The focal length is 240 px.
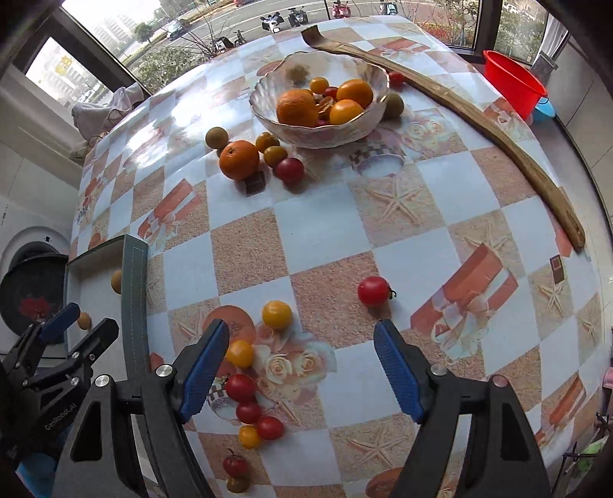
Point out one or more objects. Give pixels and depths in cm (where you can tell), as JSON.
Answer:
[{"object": "long wooden stick", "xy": [498, 134]}, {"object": "lone red tomato", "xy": [374, 291], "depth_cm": 14.8}, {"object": "red bucket", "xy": [513, 86]}, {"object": "table", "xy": [422, 192], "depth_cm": 17.0}, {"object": "longan", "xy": [217, 137], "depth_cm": 21.6}]

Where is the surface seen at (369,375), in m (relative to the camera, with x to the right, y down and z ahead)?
(0.050, 0.082, 0.152)

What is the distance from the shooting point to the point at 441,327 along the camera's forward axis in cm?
14.5

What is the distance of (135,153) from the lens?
29.2cm

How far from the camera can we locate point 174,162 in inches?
9.90

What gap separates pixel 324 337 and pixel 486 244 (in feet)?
0.50

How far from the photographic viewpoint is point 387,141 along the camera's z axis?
0.19m

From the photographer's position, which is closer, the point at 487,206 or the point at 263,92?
the point at 487,206

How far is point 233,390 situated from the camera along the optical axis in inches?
6.08

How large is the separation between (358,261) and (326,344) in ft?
0.22

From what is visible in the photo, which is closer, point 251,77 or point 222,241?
point 222,241

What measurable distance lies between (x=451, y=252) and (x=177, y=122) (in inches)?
15.23

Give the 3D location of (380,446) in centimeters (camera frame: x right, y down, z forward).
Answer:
(6.2, 14.4, 13.5)

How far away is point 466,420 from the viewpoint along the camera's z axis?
0.395 feet

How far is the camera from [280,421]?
0.15m

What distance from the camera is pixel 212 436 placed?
16.7 cm

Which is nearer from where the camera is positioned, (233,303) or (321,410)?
(321,410)

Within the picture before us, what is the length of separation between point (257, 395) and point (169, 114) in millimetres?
417
